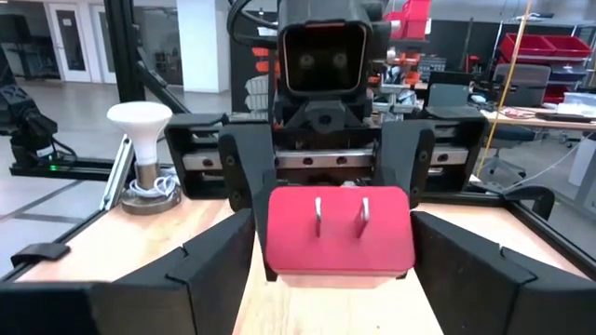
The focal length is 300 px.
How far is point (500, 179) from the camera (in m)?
2.927
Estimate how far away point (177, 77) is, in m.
5.318
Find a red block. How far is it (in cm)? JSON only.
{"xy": [340, 245], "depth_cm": 9.3}
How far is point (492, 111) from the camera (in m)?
2.092
